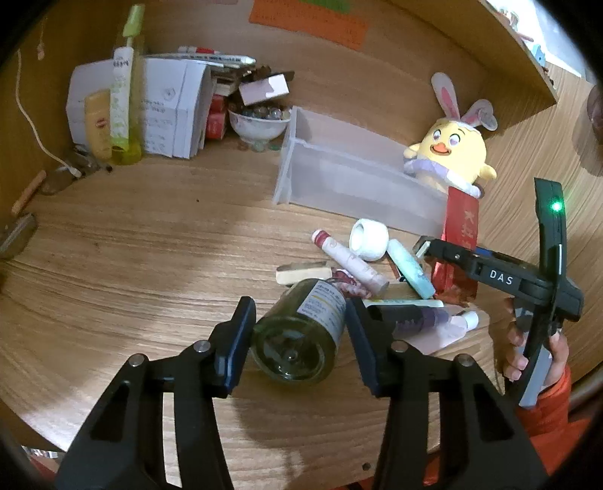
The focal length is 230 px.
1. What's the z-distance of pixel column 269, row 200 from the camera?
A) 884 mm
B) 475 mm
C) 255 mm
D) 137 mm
C
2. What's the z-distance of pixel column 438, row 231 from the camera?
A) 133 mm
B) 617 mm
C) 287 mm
C
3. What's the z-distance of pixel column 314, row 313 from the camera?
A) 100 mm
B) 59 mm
A
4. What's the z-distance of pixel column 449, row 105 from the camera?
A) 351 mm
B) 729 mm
A
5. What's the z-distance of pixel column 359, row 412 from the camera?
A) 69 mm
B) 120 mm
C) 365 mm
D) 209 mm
B
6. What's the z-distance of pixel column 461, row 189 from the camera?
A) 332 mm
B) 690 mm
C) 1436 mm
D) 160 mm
A
